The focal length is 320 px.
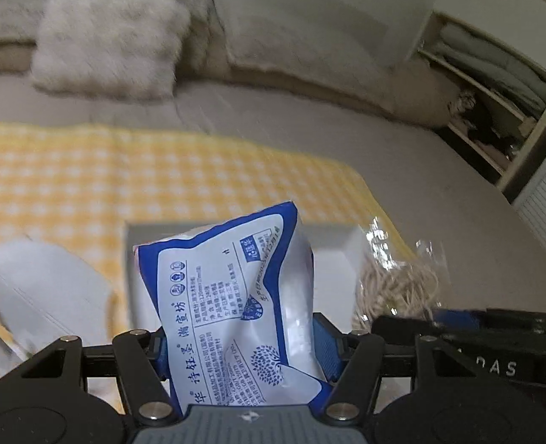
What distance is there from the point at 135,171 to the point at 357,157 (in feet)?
1.767

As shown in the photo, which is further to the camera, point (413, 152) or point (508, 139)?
point (508, 139)

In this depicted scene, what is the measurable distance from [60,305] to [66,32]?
1.962 feet

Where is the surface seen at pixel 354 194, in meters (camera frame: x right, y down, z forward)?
(0.162, -0.055, 0.616)

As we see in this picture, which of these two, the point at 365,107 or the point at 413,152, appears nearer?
the point at 413,152

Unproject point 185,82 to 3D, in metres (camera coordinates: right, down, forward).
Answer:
(-0.227, -0.374, 0.766)

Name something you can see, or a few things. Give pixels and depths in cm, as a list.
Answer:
- blue-and-white pouch [237,304]: 12.0 cm

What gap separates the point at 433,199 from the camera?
0.776 metres

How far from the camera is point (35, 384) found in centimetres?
5.3

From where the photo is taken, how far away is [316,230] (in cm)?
42.0

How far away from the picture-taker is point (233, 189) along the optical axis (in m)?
0.481

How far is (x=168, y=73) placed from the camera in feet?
2.035

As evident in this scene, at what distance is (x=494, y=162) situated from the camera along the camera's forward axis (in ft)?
3.738

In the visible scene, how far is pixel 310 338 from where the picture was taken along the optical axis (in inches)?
5.06

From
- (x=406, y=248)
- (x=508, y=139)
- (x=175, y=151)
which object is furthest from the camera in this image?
(x=508, y=139)

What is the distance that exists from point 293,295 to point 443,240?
626 millimetres

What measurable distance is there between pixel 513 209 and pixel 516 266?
0.498 m

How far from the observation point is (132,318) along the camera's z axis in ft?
0.817
